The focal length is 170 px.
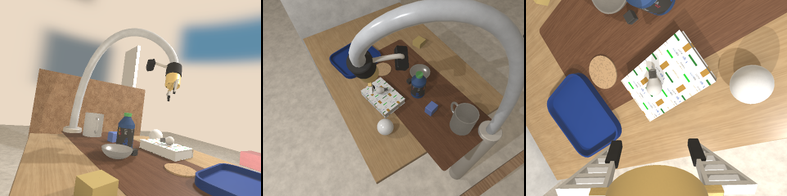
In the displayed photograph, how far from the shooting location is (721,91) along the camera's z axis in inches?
13.63

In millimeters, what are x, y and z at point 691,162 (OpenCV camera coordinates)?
(244, 450, 1183)

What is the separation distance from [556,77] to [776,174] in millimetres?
1227

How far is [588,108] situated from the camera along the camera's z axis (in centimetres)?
49.5

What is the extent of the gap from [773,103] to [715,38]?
0.531ft

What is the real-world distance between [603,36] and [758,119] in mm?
392

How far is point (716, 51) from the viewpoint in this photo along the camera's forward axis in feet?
1.075

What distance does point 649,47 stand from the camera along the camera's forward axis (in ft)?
1.228

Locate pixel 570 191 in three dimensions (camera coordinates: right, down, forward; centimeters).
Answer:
(-6.0, 6.6, 11.7)

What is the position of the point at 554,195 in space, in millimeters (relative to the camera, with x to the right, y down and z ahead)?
(-1260, 1189, 2038)

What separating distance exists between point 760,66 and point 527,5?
0.613 metres

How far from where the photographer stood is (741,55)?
1.034 feet

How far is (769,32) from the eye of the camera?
11.42 inches

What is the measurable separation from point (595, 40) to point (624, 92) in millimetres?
150

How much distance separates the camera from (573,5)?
16.33 inches

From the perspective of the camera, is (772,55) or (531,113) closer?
(772,55)

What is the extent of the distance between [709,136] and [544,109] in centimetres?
55.1

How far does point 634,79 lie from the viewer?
0.375 metres

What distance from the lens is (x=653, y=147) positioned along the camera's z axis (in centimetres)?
45.2
